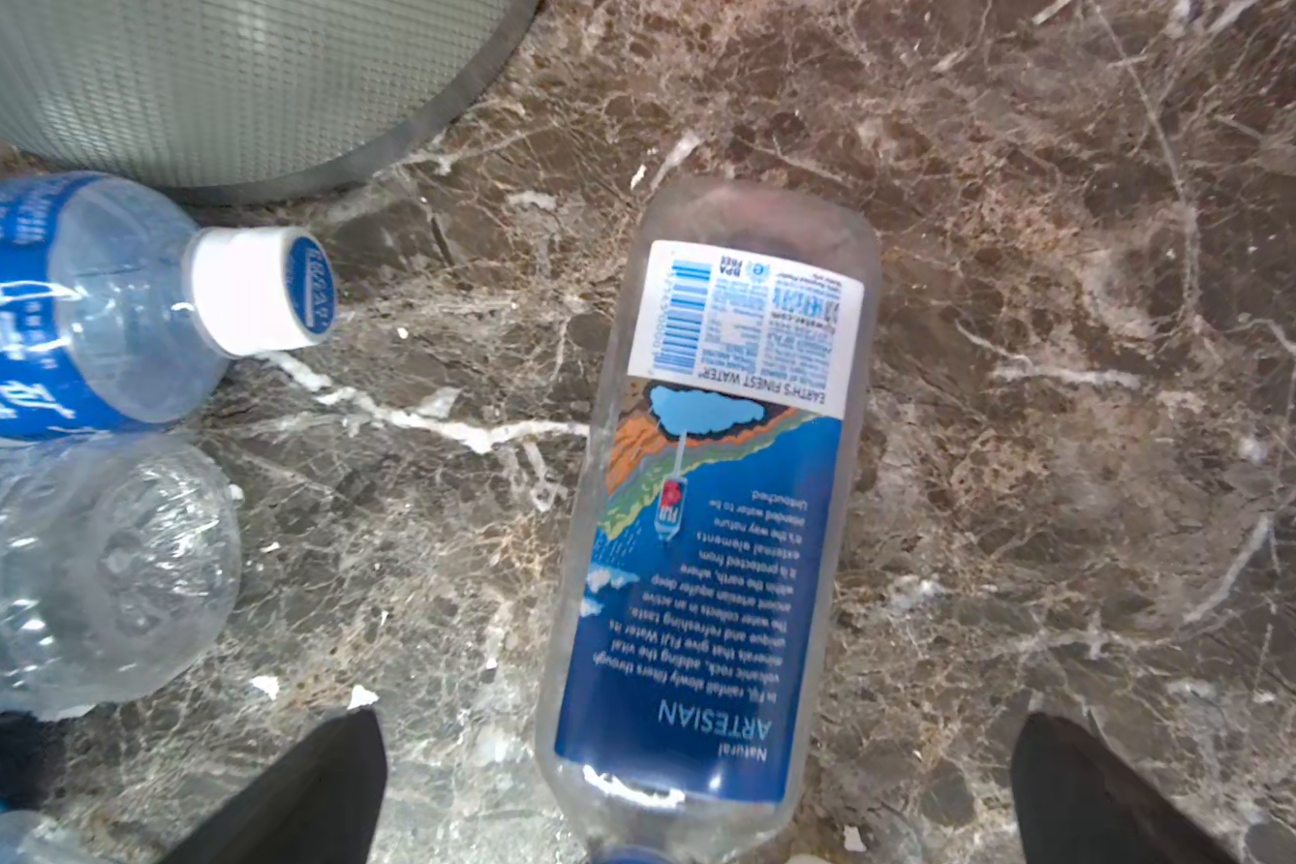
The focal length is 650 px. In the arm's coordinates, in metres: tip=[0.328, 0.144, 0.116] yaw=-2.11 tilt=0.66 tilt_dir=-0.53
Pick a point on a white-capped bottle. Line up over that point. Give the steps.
White-capped bottle: pixel (19, 311)
Spot straight below the gripper: (687, 684)
Offset right in the picture: about -0.148 m
Offset up in the picture: about 0.074 m
Picture right, in the arm's axes = (cos(yaw), sin(yaw)) = (cos(-2.11), sin(-2.11)) = (-0.513, -0.858)
Picture up, in the arm's axes = (-sin(yaw), cos(yaw)) = (0.858, -0.513)
Move = offset right * picture right + offset up * picture up = -0.148 * (-0.513, -0.858) + 0.074 * (0.858, -0.513) = (0.139, 0.089) m
Target = tip + move = (0.328, 0.144) + (0.139, 0.089) = (0.467, 0.233) m
Distance to move = sqrt(0.139^2 + 0.089^2) = 0.165 m
Lined up before moving (within 0.02 m)? 0.165 >= 0.02, so no
